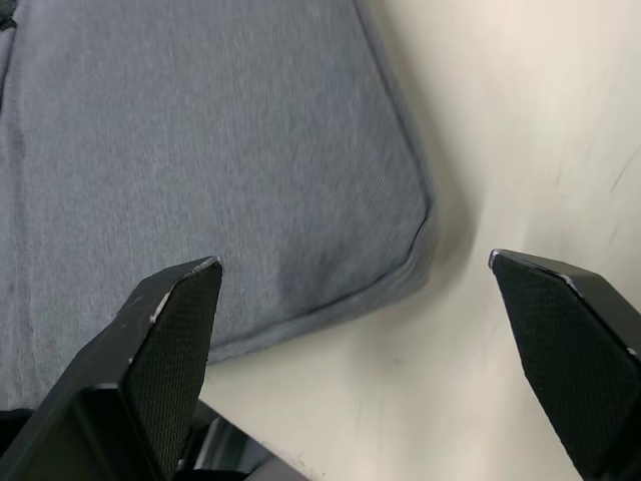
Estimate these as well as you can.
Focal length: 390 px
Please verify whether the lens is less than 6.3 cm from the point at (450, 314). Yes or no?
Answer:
No.
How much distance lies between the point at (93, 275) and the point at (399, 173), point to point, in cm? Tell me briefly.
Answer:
A string stretched from the point at (93, 275) to the point at (399, 173) would measure 13 cm.
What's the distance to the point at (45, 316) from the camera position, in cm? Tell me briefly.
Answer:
The camera sees the point at (45, 316) at a depth of 17 cm.
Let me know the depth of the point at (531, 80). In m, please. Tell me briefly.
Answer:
The z-distance from the camera to the point at (531, 80) is 0.13 m.
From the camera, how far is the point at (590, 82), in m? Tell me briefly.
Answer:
The camera sees the point at (590, 82) at a depth of 0.12 m.
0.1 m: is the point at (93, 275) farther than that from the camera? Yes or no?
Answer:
Yes.
